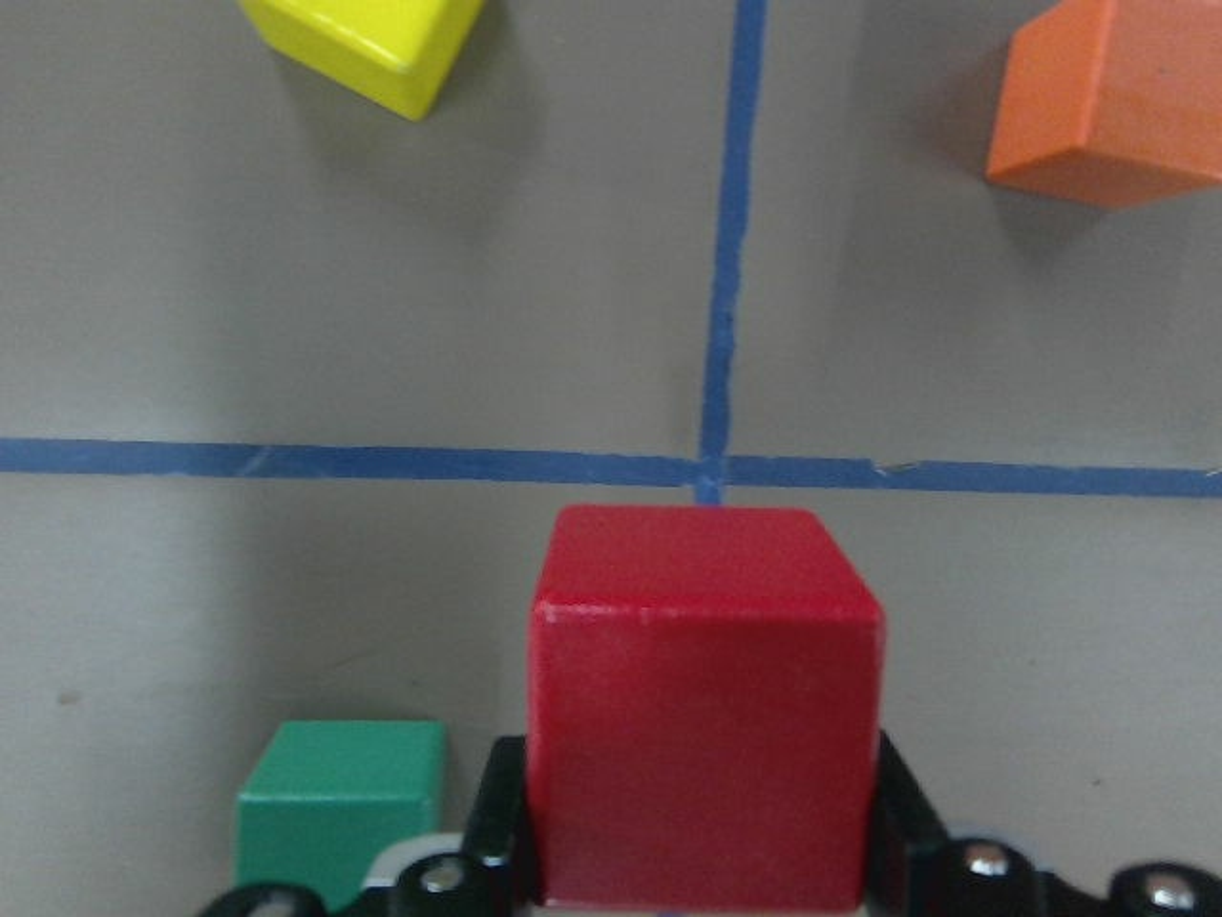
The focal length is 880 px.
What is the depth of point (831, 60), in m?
0.261
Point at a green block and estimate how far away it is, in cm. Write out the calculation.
Pixel: (337, 791)
Edge pixels: (237, 810), (437, 817)
Apparent size = √((437 − 237)² + (817 − 810)²) = 200 px
Actual size ≈ 5.1 cm
Distance = focal length × actual size ÷ apparent size = 880 × 5.1 ÷ 200 = 22.4 cm
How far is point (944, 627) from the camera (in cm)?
29.2
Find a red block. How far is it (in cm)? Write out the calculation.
Pixel: (707, 640)
Edge pixels: (530, 705), (878, 714)
Apparent size = √((878 − 530)² + (714 − 705)²) = 348 px
Actual size ≈ 5.0 cm
Distance = focal length × actual size ÷ apparent size = 880 × 5.0 ÷ 348 = 12.6 cm
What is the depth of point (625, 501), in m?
0.272
